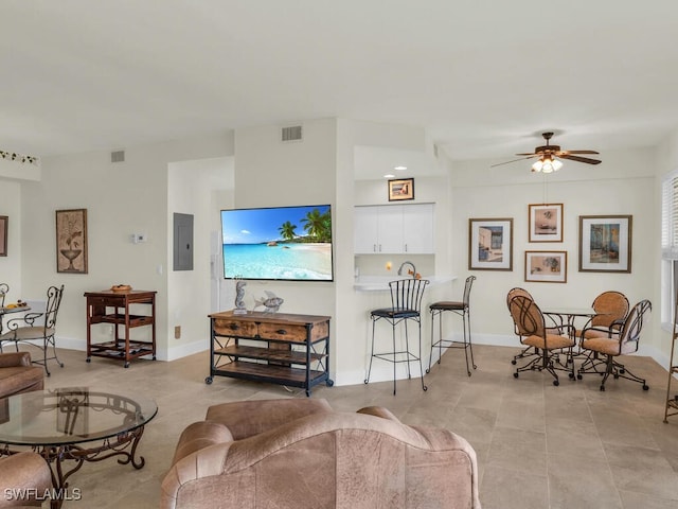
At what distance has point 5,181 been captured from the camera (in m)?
6.84

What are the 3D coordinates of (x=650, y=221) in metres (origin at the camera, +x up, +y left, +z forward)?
(0.43, -4.02, 6.14)

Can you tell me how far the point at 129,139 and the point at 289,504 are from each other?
543cm

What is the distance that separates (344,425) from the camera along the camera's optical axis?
4.30 ft

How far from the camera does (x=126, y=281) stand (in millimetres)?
6172

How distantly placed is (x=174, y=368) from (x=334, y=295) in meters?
2.16

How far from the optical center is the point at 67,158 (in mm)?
6602

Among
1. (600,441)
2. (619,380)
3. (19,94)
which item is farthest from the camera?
(619,380)

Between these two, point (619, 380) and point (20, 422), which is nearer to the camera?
point (20, 422)

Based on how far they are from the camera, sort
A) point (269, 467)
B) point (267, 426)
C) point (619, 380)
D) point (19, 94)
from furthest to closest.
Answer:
point (619, 380)
point (19, 94)
point (267, 426)
point (269, 467)

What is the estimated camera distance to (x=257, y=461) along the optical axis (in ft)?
4.33

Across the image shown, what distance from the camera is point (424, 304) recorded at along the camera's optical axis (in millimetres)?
5375

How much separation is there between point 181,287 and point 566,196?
5.28 meters

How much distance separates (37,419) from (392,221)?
5349mm

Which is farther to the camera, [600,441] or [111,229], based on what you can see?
[111,229]

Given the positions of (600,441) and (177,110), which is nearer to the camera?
(600,441)

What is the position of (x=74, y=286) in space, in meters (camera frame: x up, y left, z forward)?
(-0.45, 3.64, 6.57)

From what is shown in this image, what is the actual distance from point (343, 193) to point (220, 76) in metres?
1.68

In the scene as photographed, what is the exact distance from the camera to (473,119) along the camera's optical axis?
4.79 m

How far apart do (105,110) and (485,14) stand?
3.59 metres

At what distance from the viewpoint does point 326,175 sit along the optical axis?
481cm

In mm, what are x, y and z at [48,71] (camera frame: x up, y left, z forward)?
(1363, 2170, 3555)

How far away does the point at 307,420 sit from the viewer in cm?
134
